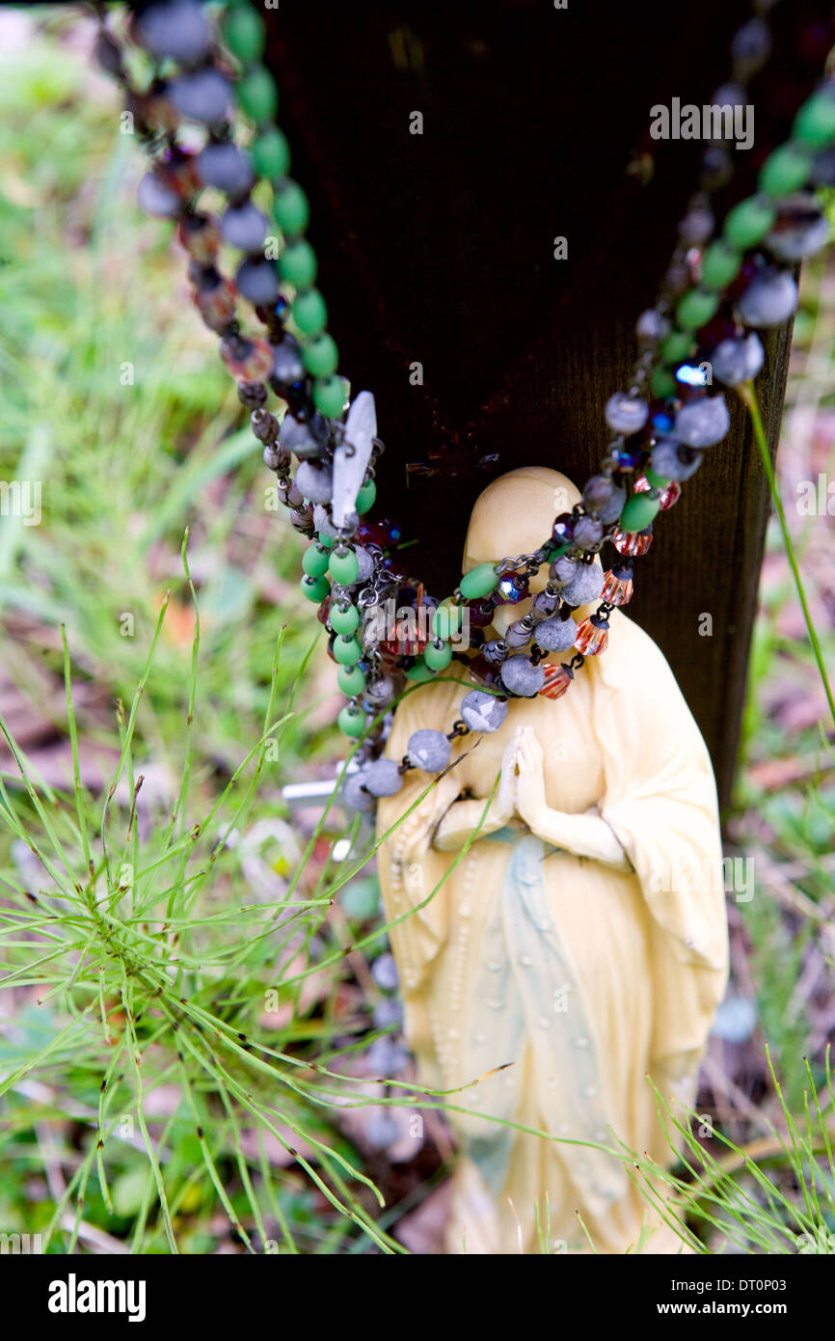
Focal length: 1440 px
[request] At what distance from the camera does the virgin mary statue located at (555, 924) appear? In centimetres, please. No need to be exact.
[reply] ~30 centimetres
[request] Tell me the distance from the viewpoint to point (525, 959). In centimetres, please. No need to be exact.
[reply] ~31 centimetres
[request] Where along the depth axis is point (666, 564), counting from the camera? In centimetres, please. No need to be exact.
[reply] ~32 centimetres
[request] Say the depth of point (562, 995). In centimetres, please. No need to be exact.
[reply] ~31 centimetres
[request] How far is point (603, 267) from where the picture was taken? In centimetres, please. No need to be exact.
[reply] ~26 centimetres
